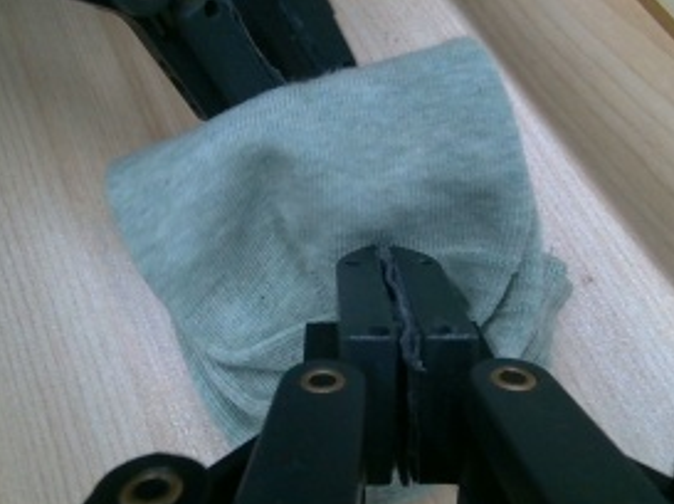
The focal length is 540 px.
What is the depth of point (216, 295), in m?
0.096
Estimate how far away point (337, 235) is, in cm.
8.9
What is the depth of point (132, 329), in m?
0.125
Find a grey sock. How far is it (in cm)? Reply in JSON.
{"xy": [334, 218], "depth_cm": 8.8}
